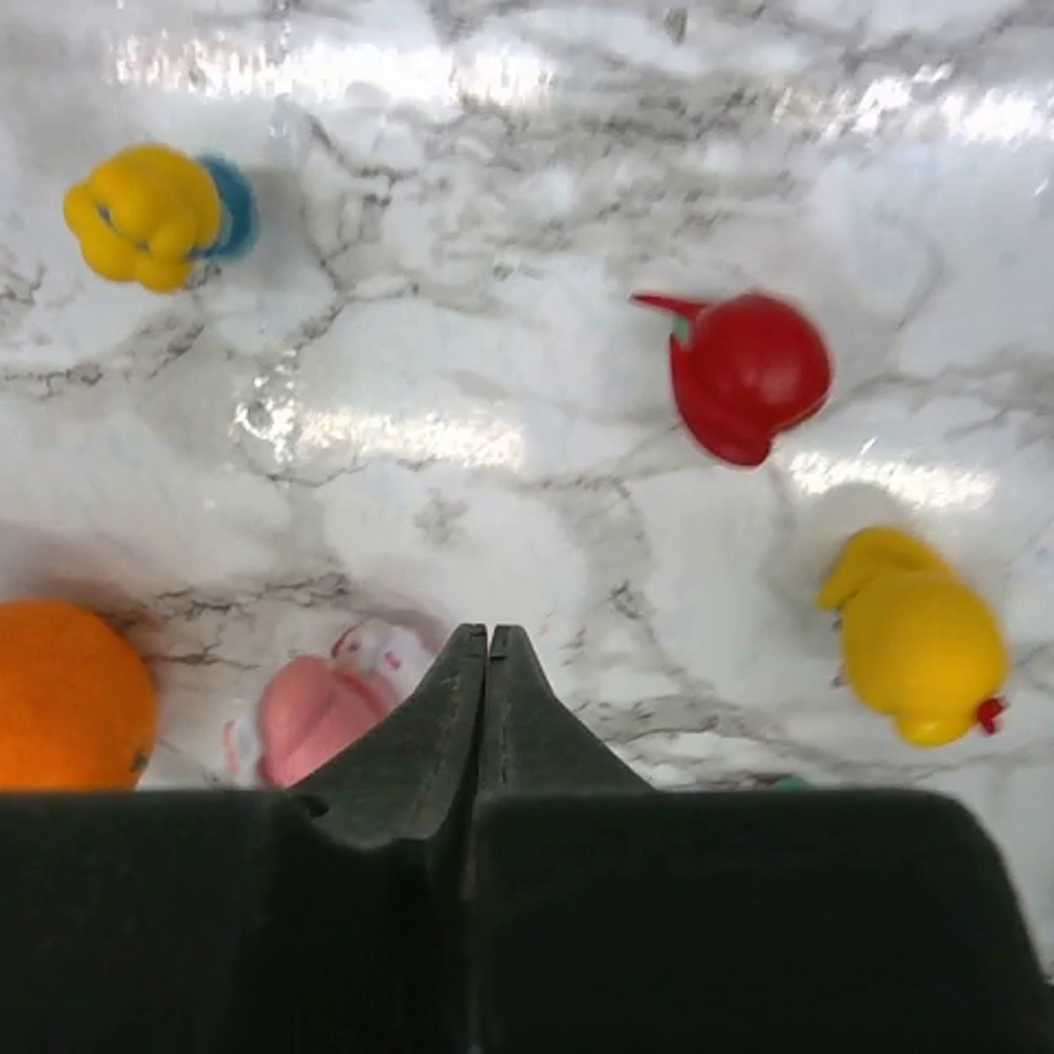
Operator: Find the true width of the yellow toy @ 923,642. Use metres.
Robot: 0.037 m
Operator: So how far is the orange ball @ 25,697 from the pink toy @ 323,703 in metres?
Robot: 0.079 m
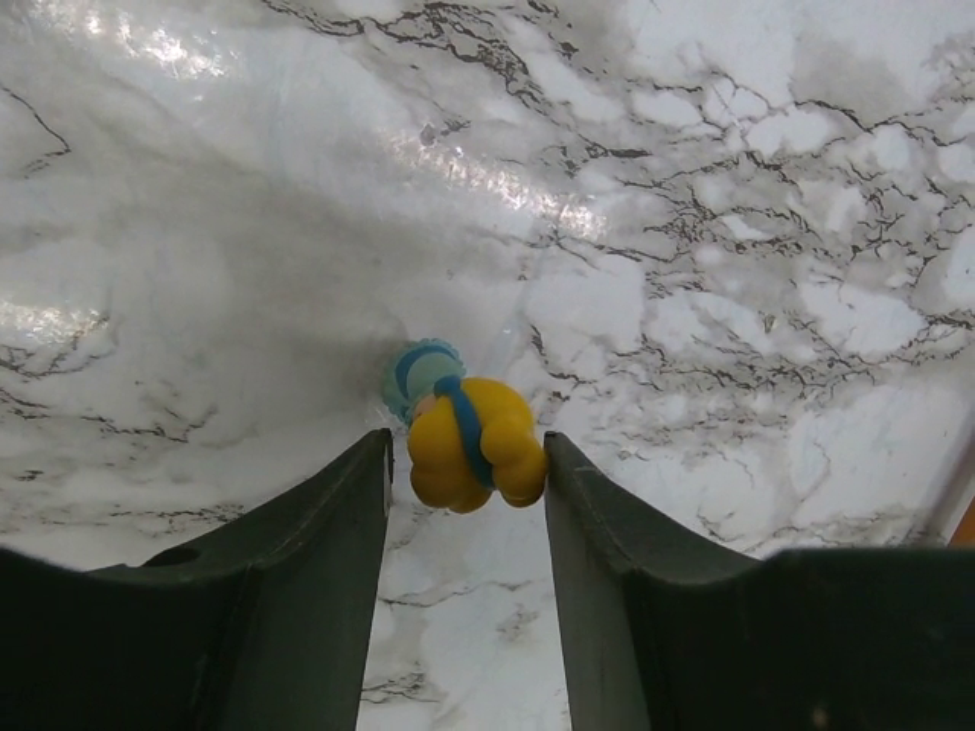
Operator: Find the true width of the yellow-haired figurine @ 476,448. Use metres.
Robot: 0.027 m
